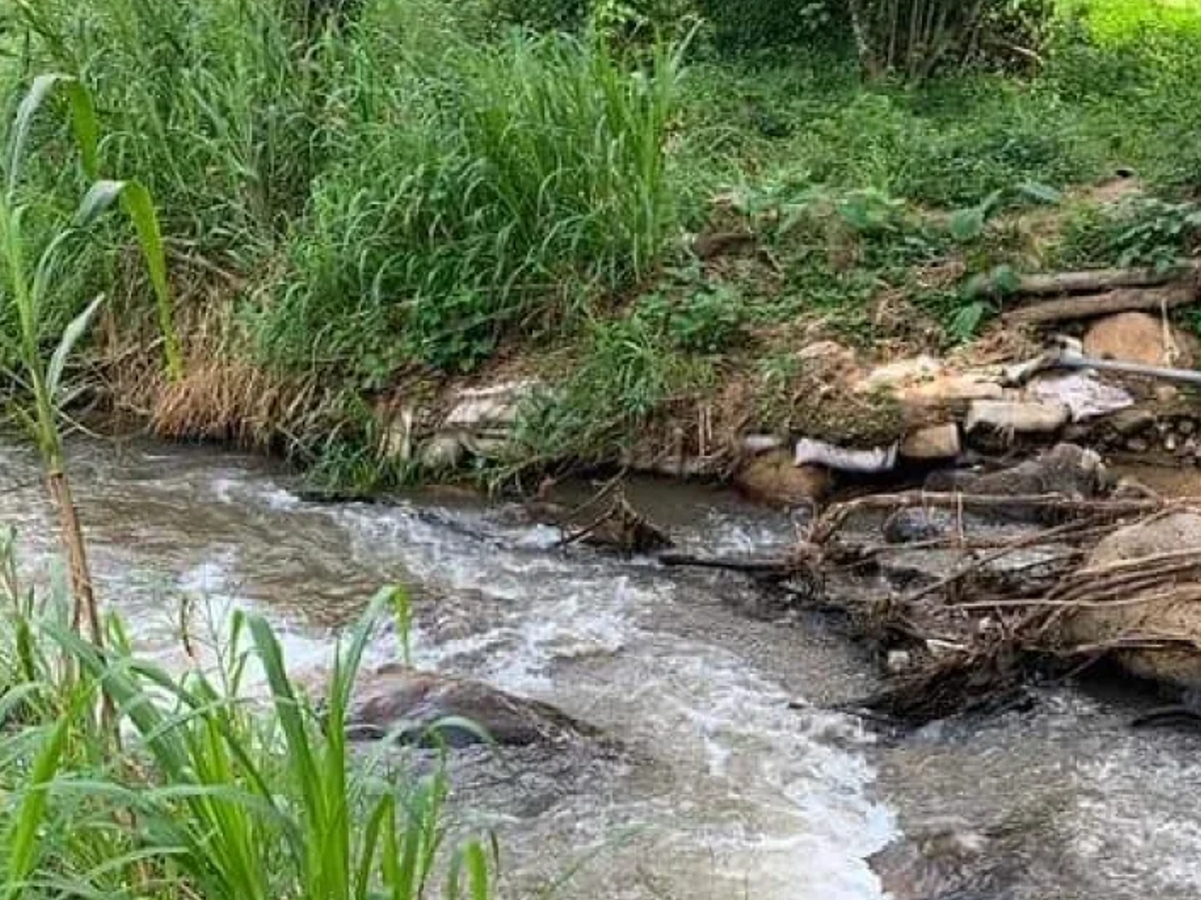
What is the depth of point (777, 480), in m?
5.77
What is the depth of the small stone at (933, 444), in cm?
567.6
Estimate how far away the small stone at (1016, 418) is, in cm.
568.8
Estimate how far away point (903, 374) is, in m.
5.86
